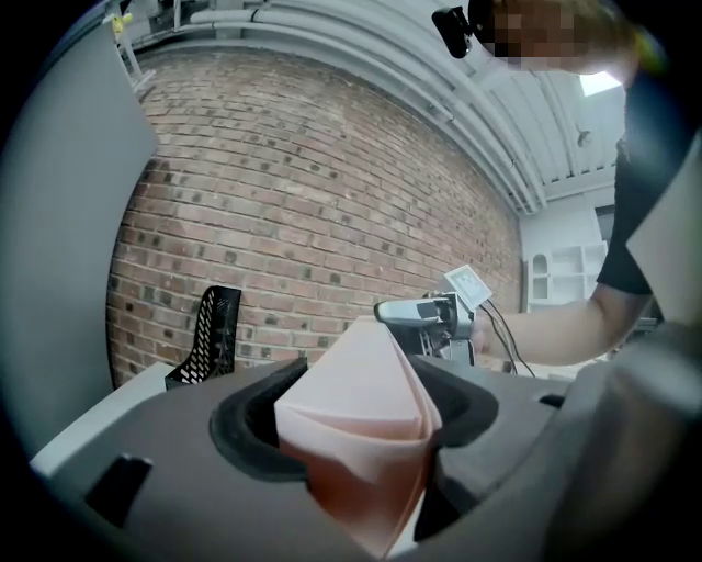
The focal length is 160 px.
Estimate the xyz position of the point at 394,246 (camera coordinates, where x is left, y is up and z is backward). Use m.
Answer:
(-0.182, 0.143, -0.720)

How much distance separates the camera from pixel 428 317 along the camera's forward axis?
189 millimetres

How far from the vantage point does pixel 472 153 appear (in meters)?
1.188

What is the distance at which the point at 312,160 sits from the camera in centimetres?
57.2

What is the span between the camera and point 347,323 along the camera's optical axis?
617 millimetres

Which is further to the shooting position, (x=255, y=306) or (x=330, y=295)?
(x=330, y=295)

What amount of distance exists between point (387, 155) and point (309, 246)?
640 millimetres

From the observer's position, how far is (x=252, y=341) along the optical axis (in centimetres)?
47.5

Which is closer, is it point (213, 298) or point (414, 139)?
point (213, 298)

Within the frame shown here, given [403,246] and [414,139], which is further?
[414,139]

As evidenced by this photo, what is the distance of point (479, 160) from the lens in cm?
124.3

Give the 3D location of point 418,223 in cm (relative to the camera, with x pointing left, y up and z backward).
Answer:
(-33.1, 28.2, -79.2)

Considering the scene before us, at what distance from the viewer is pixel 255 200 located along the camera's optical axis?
19.22 inches

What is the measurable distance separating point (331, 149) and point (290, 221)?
0.384 meters

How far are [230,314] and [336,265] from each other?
15.44 inches

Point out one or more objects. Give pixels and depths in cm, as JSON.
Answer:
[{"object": "file holder", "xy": [210, 335], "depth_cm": 40.0}, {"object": "folder", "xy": [362, 423], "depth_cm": 6.0}]

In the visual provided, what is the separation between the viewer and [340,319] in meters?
0.607

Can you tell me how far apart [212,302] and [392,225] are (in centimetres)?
74.3
